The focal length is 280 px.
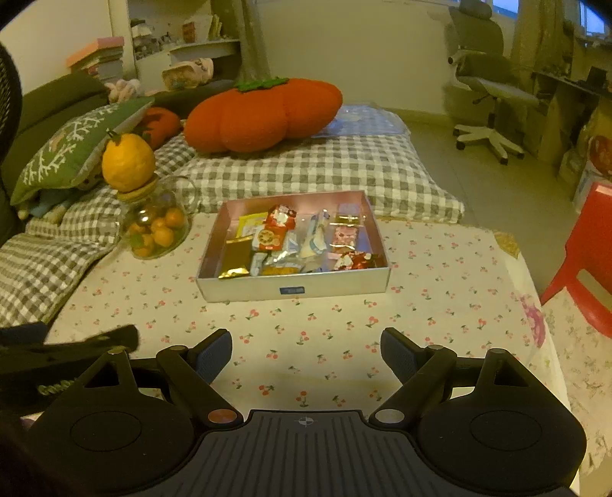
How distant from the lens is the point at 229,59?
5.220ft

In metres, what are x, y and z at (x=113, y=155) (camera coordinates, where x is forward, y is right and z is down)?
(0.347, -0.302, -0.170)

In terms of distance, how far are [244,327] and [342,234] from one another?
19.4 centimetres

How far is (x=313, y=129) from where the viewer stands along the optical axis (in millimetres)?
529

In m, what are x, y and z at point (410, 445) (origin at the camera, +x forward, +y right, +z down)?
(0.046, 0.021, 0.036)

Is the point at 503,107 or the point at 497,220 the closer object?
the point at 497,220

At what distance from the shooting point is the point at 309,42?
1698 mm

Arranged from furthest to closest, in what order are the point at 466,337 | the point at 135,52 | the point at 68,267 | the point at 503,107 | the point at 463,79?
the point at 503,107, the point at 463,79, the point at 135,52, the point at 68,267, the point at 466,337

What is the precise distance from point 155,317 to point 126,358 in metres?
0.337

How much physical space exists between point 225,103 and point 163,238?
0.300m

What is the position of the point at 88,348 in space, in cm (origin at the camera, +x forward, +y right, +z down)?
(10.3, -10.5, 4.0)

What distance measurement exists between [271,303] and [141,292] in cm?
22.2

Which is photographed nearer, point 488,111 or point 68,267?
point 68,267

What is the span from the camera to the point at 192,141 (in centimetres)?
52.2

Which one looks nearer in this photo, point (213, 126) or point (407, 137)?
point (213, 126)

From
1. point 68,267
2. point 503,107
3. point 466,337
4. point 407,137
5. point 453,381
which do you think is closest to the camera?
point 453,381

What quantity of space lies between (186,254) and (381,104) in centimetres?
210.4

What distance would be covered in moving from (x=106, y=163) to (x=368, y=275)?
43.1cm

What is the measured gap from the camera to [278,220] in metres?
0.429

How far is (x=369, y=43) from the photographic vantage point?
5.292 feet

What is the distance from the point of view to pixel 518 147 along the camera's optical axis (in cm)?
145.1

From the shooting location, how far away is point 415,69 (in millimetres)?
1666

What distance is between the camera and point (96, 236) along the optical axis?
1.572ft
